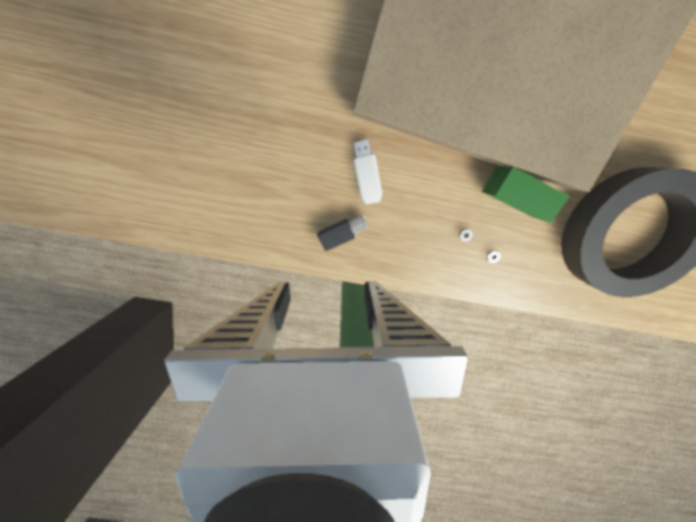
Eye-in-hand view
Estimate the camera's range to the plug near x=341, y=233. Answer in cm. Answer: It's 24.4 cm away.
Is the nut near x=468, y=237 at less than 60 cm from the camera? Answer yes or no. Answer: Yes
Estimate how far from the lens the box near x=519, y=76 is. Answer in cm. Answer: It's about 19.3 cm away.
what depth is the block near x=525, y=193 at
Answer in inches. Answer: Its depth is about 8.7 in.
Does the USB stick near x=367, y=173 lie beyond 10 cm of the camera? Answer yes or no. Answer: Yes
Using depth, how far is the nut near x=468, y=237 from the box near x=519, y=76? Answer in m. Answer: They're about 0.123 m apart.
